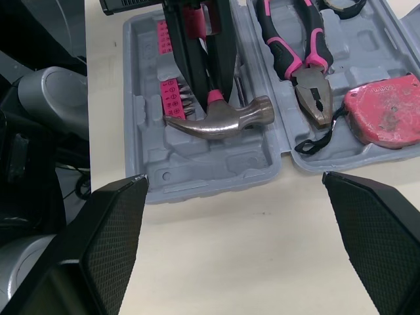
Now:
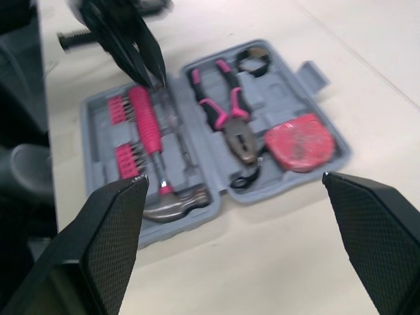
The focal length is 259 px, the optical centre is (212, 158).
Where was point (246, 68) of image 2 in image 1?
[332, 5]
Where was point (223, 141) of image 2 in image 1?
[292, 93]
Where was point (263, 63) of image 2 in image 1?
[354, 2]
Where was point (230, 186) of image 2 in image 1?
[294, 149]
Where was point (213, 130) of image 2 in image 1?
[281, 78]
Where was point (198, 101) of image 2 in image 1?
[265, 39]
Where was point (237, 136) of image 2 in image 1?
[310, 90]
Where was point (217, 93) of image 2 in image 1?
[290, 33]
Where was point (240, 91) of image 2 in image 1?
[320, 34]
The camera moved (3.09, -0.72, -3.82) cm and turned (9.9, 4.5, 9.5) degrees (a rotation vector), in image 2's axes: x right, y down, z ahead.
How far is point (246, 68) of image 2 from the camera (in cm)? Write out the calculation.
Match in image 1: (332, 5)
Lens distortion: small
With the camera's turn undone = (332, 5) rotated by (-9.9, -4.5, -9.5) degrees = (279, 50)
Shift in x = 279 - 246 = 33 px
Pixels from centre = 279 - 212 = 67 px
Depth = (focal length * move right - pixels from centre * move ahead) / shift = (259 * 3.09 - 67 * (-3.82)) / 33 = (800.31 - (-255.94)) / 33 = 1056.25 / 33 = 32.0 cm
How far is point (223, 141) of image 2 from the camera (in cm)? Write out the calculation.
Match in image 1: (292, 93)
Lens distortion: small
With the camera's turn undone = (292, 93) rotated by (-9.9, -4.5, -9.5) degrees = (261, 130)
Shift in x = 261 - 223 = 38 px
Pixels from centre = 261 - 212 = 49 px
Depth = (focal length * move right - pixels from centre * move ahead) / shift = (259 * 3.09 - 49 * (-3.82)) / 38 = (800.31 - (-187.18)) / 38 = 987.49 / 38 = 26.0 cm
